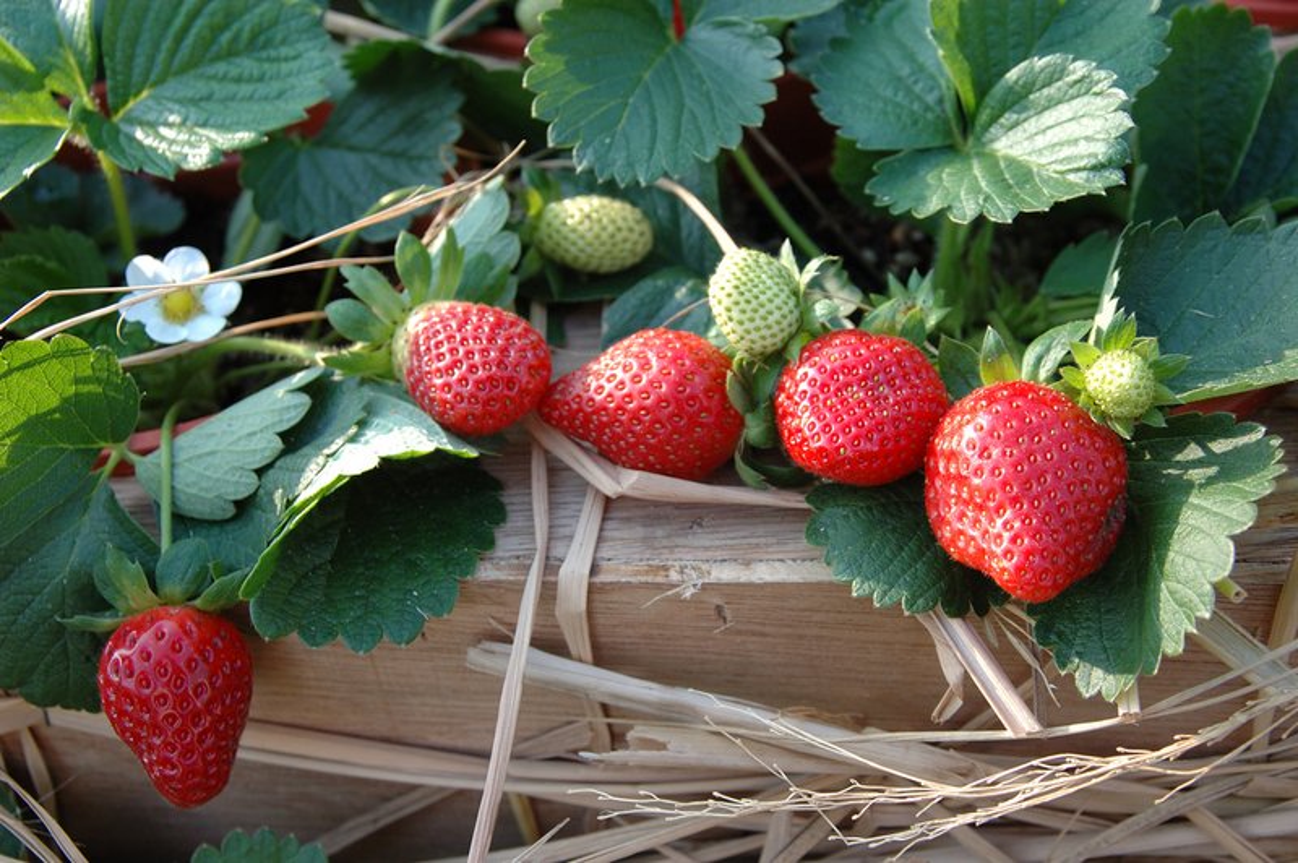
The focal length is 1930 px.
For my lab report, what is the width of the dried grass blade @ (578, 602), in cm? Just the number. 0.6
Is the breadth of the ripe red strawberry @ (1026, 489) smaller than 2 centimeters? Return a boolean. false
